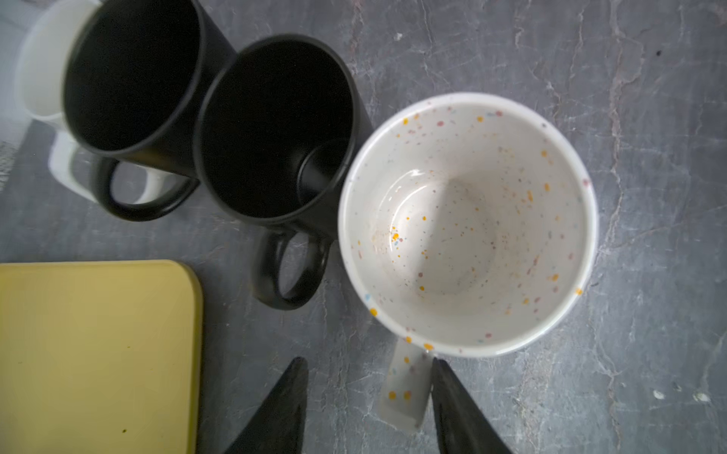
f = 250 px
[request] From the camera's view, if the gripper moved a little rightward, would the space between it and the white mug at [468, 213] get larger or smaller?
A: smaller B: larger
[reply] A
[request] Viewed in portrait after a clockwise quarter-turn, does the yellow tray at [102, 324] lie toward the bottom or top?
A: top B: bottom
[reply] A
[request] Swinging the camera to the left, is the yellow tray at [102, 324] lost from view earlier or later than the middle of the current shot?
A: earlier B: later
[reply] B
